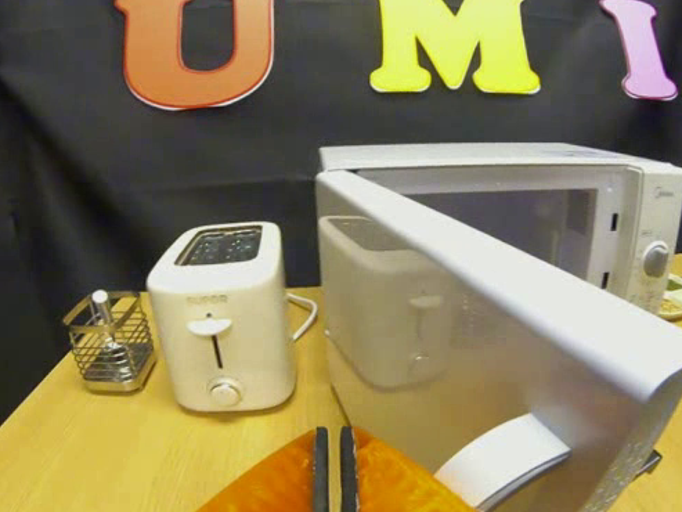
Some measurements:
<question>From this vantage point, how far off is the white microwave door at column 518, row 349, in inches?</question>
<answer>5.0 in.</answer>
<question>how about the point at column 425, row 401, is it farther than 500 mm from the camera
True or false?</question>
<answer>False.</answer>
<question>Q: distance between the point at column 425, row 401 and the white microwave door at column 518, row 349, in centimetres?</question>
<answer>8.7 cm.</answer>
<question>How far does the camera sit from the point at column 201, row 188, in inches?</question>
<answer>27.3 in.</answer>
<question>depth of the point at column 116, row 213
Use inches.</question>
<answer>26.6 in.</answer>
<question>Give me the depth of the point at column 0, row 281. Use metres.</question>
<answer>0.588 m.</answer>
